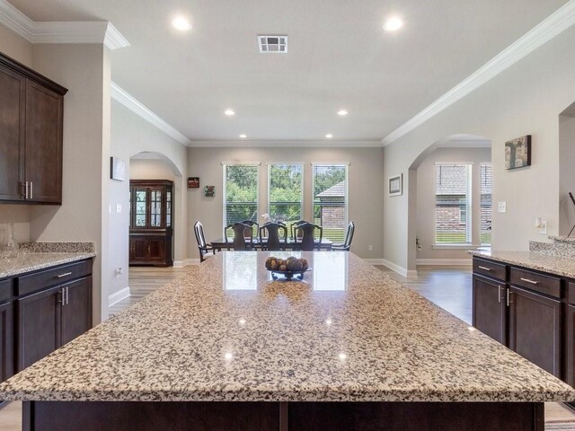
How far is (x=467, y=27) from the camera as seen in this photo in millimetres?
2902

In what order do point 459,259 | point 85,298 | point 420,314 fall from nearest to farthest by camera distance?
point 420,314 < point 85,298 < point 459,259

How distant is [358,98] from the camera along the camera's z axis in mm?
4719

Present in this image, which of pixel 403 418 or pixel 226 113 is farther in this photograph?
pixel 226 113

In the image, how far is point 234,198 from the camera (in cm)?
771

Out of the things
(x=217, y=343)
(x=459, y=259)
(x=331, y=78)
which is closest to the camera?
(x=217, y=343)

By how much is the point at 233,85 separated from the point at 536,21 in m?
3.17

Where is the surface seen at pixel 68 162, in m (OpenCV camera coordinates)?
(-1.93, -0.46, 2.93)

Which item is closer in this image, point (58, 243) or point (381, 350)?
point (381, 350)

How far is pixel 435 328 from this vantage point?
3.19 ft

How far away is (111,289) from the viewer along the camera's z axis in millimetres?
4559

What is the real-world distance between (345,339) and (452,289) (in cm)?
511

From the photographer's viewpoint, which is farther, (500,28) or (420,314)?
(500,28)

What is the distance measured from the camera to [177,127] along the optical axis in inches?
253

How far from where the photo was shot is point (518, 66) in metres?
3.23

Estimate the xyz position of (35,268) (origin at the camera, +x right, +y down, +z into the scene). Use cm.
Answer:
(-162, 34, 214)

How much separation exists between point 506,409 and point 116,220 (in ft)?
16.1

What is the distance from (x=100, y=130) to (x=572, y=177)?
13.2ft

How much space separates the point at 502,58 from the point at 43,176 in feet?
14.6

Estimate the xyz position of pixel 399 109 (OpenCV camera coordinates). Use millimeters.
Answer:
(1775, -1675, 5270)

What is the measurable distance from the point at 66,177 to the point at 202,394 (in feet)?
9.82

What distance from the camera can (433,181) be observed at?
7.68 m

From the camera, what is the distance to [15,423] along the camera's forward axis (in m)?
1.95
